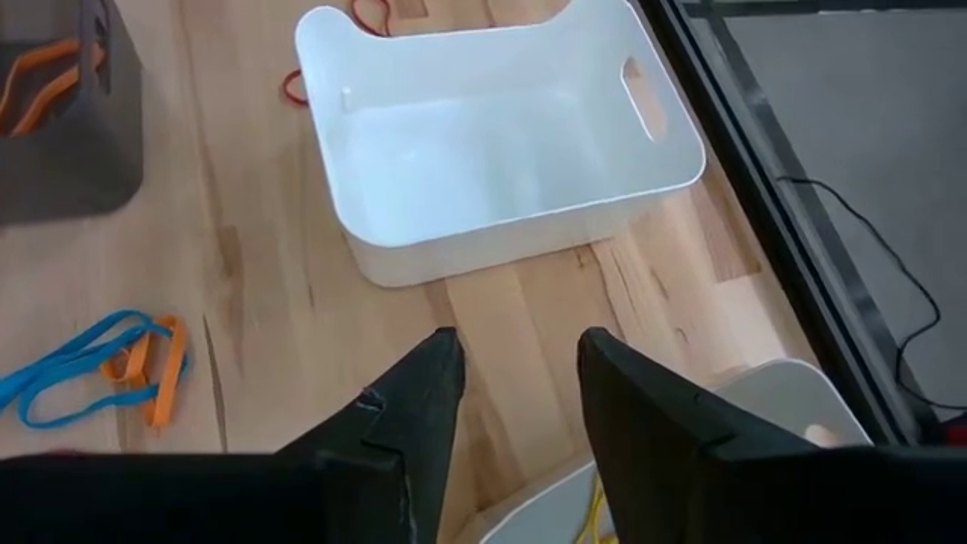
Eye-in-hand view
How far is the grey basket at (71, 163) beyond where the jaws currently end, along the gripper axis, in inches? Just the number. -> 5.3
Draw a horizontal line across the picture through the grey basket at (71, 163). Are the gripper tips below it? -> yes
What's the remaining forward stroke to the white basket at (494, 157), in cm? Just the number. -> 23.8
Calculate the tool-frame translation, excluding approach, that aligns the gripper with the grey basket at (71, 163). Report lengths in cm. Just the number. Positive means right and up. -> -20.2, 2.2
